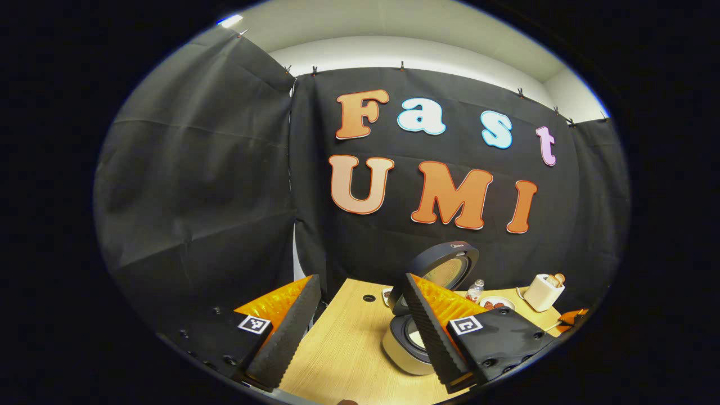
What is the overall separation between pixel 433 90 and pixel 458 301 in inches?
40.24

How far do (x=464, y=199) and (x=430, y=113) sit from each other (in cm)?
49.4

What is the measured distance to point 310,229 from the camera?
101.6 centimetres

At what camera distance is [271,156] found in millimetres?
772

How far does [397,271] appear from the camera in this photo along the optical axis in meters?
0.865

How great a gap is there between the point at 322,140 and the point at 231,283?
89.1 centimetres

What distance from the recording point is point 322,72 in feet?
2.704

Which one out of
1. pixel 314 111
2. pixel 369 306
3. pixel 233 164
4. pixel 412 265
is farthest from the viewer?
pixel 314 111

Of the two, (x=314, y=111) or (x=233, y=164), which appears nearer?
(x=233, y=164)

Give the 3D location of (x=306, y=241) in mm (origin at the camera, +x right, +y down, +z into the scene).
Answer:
(-312, 242, 1014)

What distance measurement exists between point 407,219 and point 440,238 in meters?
0.194

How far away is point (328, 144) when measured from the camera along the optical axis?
2.889ft

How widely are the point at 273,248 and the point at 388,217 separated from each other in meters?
0.593

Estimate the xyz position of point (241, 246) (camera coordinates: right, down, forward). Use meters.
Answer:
(-0.467, 0.188, 0.589)

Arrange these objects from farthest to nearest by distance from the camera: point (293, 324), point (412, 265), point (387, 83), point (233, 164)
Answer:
point (387, 83)
point (233, 164)
point (412, 265)
point (293, 324)

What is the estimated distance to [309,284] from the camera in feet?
0.419

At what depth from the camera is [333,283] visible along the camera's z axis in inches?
43.32

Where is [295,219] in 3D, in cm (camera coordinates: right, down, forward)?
(-36.8, 9.2, 98.7)

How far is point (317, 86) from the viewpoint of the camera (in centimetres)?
84.3

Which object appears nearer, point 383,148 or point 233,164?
point 233,164

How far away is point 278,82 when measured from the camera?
2.319 ft

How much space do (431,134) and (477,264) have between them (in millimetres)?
767

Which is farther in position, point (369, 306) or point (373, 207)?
point (373, 207)
